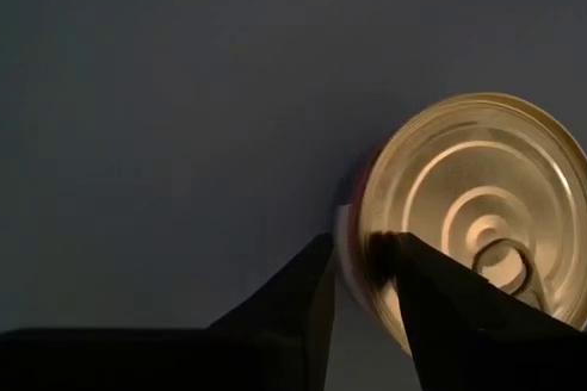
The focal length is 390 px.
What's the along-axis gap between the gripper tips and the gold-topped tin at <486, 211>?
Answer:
1.2 cm.
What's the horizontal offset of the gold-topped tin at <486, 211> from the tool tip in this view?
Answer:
Right 3.8 cm.
